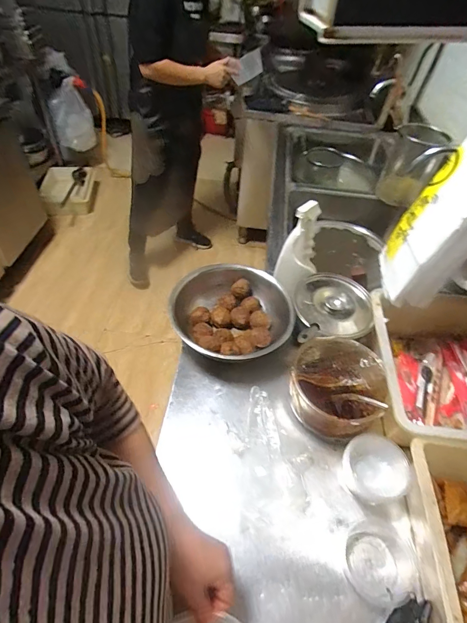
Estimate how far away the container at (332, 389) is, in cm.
66.9
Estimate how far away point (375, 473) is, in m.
0.570
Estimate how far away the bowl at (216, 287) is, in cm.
79.2
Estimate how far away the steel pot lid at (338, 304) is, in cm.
76.2
